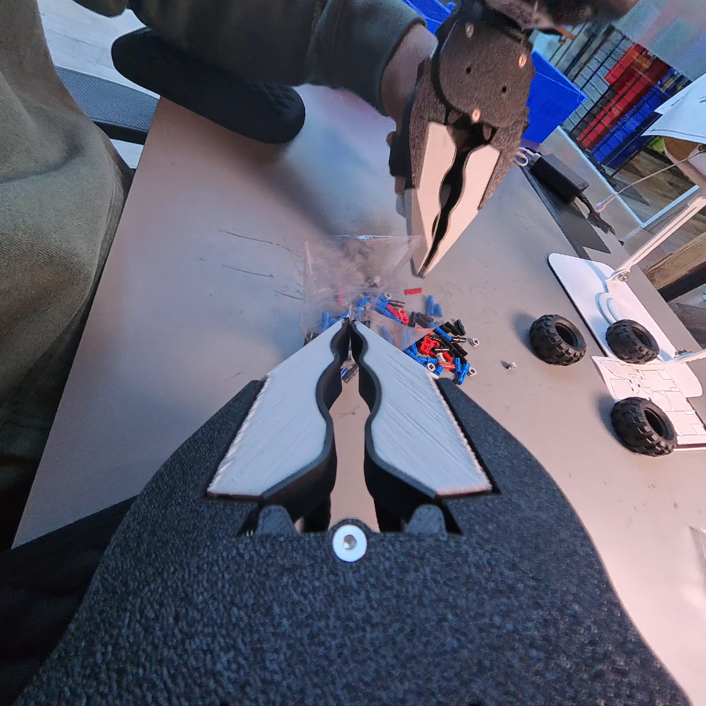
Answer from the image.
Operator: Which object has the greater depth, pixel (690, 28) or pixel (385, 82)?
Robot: pixel (690, 28)
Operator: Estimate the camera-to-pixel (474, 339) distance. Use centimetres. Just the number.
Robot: 27.8
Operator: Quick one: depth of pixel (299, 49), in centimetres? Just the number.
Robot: 25.7
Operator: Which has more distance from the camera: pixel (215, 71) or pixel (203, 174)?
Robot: pixel (215, 71)
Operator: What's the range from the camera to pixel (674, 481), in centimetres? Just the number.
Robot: 28.5
